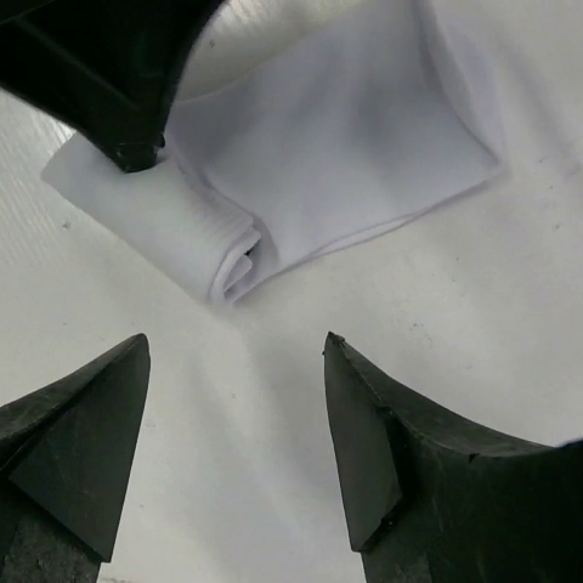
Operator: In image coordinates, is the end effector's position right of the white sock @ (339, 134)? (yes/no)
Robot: no
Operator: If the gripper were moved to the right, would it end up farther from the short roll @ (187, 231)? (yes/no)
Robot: yes
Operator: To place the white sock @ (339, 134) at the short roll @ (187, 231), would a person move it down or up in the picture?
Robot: down
